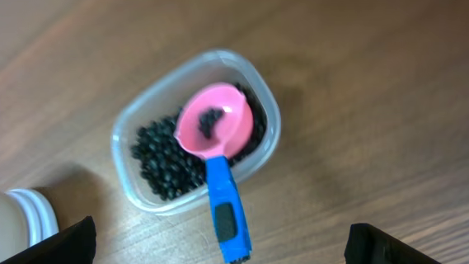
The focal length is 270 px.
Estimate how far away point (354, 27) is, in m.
0.278
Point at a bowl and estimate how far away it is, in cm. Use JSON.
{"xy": [218, 66], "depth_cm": 25.2}
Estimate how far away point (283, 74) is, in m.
0.295
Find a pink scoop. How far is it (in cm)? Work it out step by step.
Pixel: (220, 96)
Endpoints: (188, 151), (244, 95)
Size in pixels = √((244 − 188)² + (151 − 95)²) = 79 px
Physical size ≈ 7.3 cm
Distance from the camera = focal length × physical size ÷ size in pixels = 270 × 7.3 ÷ 79 = 24.9 cm
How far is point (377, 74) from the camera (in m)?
0.261
